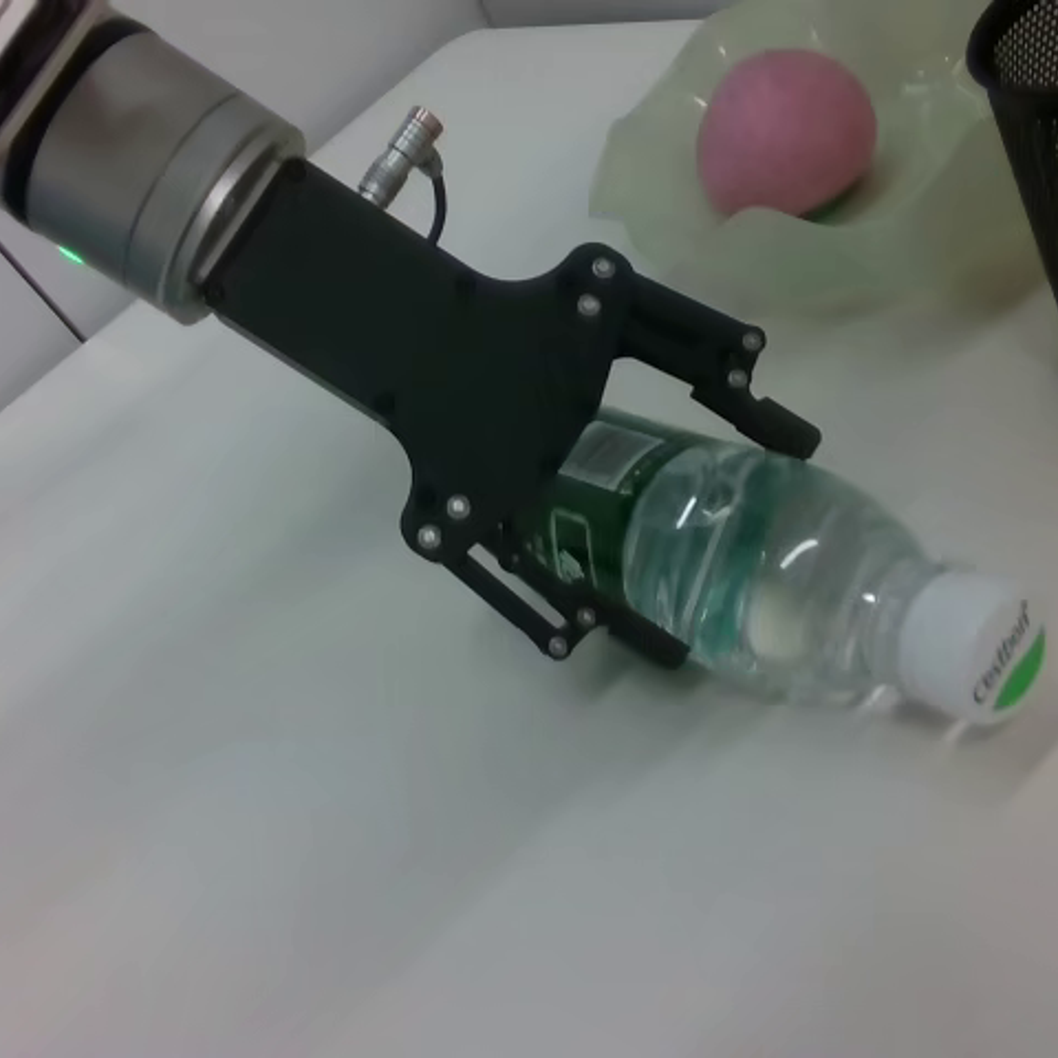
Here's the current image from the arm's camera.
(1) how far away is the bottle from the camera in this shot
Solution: 303 mm
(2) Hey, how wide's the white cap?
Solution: 33 mm
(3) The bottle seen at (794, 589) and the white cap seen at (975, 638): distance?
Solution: 42 mm
